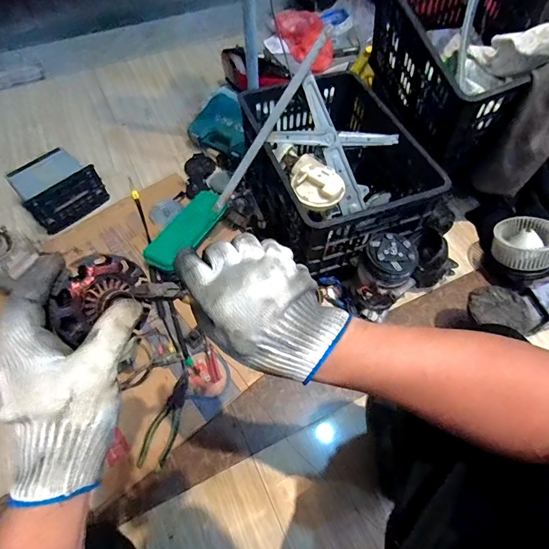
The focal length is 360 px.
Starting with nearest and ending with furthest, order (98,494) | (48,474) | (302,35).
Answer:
(48,474) → (98,494) → (302,35)

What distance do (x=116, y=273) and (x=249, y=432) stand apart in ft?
1.980

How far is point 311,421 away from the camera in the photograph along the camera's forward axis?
0.797 meters

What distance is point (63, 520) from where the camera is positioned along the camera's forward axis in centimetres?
22.7

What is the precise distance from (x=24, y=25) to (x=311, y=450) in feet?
8.629

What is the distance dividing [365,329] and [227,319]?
4.44 inches

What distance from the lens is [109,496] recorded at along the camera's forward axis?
70.7cm

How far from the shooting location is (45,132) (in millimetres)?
1364

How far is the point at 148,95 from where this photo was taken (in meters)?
1.438

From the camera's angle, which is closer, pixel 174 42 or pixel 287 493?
pixel 287 493

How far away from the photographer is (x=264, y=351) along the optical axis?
0.935 ft

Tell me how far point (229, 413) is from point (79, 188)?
77.3 cm

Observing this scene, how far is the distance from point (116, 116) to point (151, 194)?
0.449 metres

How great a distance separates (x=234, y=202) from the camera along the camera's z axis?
1098 millimetres

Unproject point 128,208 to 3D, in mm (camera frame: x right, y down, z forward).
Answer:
(-445, -203, 1107)

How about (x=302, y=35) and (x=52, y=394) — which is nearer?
(x=52, y=394)

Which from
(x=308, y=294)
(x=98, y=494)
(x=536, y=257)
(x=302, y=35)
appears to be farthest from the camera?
(x=302, y=35)

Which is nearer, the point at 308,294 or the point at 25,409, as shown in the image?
the point at 25,409

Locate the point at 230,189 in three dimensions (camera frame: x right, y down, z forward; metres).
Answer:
(-0.108, -0.210, 0.895)

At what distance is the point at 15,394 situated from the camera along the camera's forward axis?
231 millimetres

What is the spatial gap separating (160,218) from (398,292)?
0.699 meters

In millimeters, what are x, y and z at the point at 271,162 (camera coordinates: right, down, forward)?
(-6, -252, 818)

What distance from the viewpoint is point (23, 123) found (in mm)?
1394
